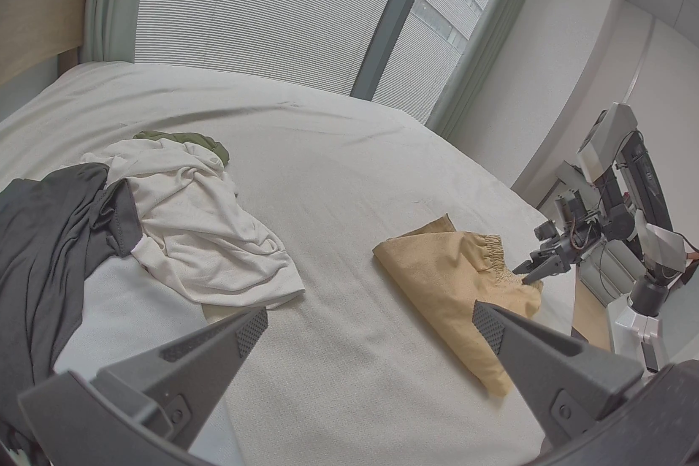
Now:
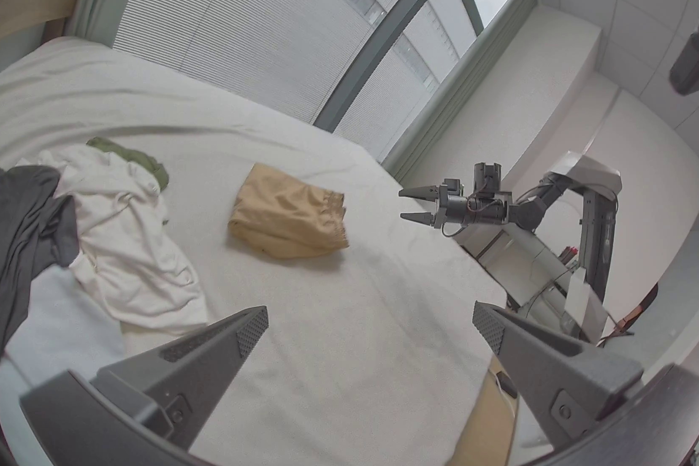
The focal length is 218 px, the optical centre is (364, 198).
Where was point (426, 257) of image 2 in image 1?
[495, 208]
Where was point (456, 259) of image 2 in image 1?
[522, 209]
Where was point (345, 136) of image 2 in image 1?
[384, 104]
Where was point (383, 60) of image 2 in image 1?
[408, 19]
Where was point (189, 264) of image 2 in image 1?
[270, 232]
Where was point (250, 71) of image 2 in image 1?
[277, 55]
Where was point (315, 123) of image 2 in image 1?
[352, 94]
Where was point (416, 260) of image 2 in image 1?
[487, 211]
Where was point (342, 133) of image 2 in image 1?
[380, 100]
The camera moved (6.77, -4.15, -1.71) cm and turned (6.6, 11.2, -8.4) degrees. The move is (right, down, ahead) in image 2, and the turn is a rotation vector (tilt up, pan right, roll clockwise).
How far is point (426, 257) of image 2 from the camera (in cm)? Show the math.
Same point in image 1: (495, 208)
Lens distortion: too large to triangulate
Depth by eye ≈ 73.7 cm
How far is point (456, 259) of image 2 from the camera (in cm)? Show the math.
Same point in image 1: (522, 209)
Lens distortion: too large to triangulate
Depth by eye ≈ 92.9 cm
